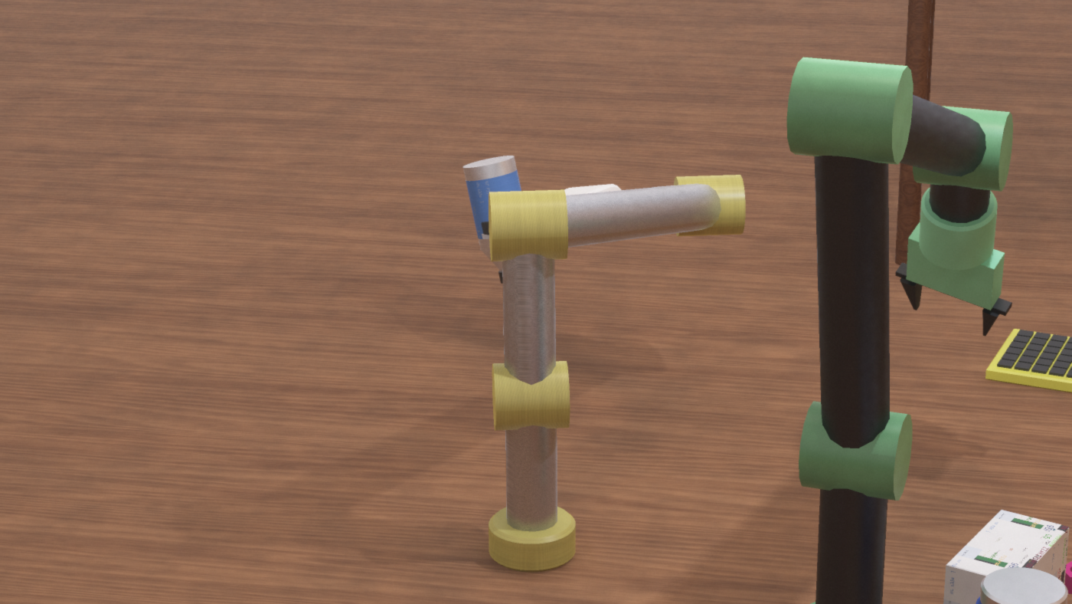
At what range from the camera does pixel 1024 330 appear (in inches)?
99.00

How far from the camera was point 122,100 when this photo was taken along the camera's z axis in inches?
138.09

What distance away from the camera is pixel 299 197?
3042mm

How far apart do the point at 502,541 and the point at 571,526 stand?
2.61 inches

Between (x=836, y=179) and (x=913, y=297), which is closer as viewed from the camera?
(x=836, y=179)

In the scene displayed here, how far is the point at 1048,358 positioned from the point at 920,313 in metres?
0.213

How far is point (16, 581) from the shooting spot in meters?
2.016

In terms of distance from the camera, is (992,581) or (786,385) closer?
(992,581)

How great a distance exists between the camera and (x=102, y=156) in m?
3.227

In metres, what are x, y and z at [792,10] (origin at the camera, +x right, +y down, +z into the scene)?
(0.468, -0.531, 4.019)

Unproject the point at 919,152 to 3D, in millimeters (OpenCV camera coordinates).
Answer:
(307, -119, 1765)

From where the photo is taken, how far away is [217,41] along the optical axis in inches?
151.65

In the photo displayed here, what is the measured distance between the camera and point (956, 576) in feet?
6.135

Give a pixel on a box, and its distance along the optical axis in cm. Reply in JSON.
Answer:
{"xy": [1005, 550], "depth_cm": 189.4}

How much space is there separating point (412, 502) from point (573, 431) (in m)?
0.228

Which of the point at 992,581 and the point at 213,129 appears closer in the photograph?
the point at 992,581

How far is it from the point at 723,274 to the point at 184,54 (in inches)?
54.09

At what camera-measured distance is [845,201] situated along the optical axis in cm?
163.9
